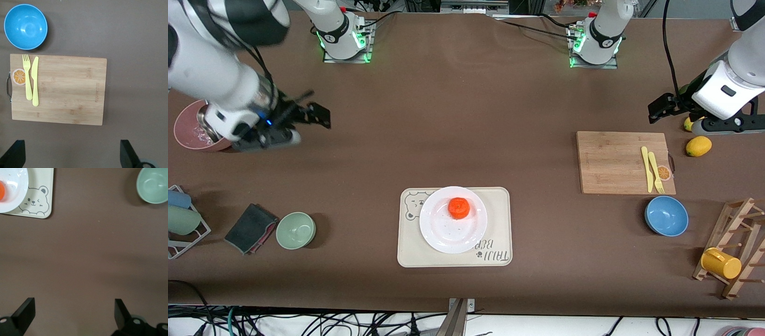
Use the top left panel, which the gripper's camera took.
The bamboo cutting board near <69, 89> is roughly 319 mm across.
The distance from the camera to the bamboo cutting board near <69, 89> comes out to 550 mm.
